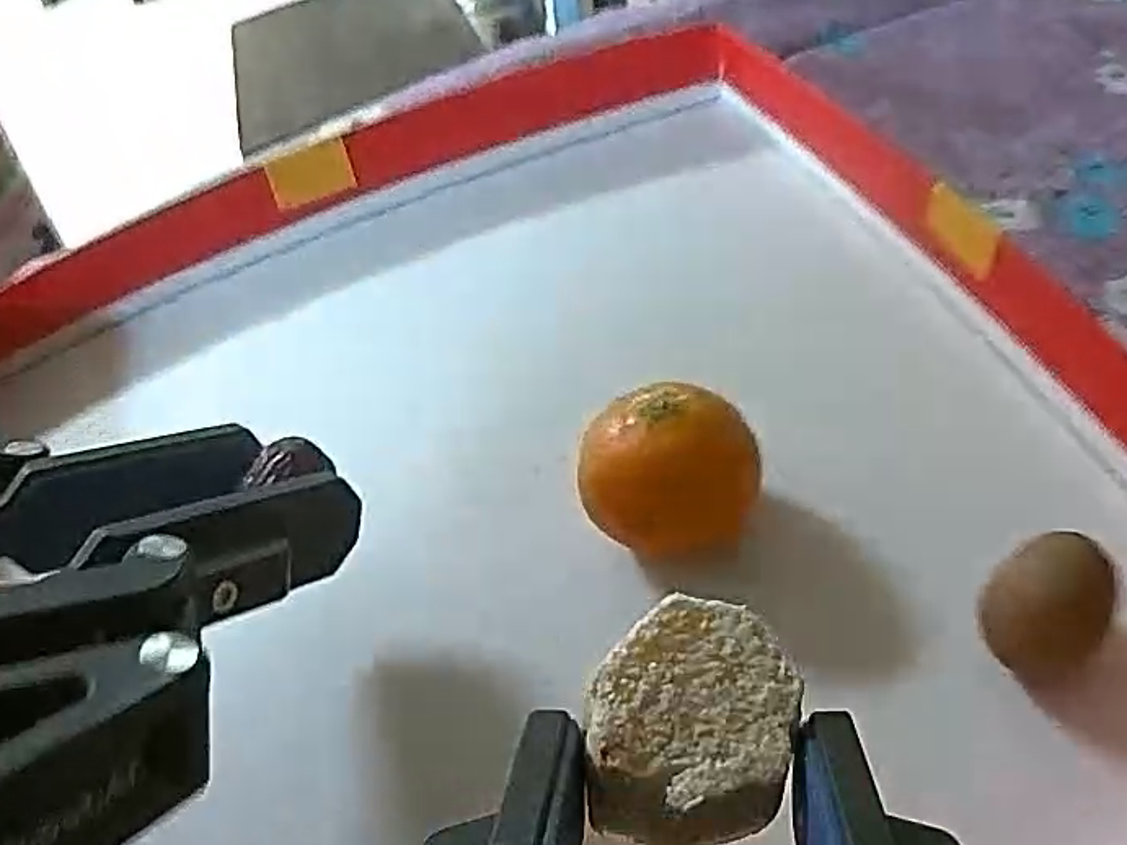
**If something is placed just right of the round orange at (x=674, y=454) in the picture, is it on the side of the round orange at (x=674, y=454) that faces the kiwi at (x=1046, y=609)?**
Yes.

**If the robot exchanged the positions of the kiwi and the round orange at (x=674, y=454), would the kiwi appear on the right or left of the round orange at (x=674, y=454)?**
Left.

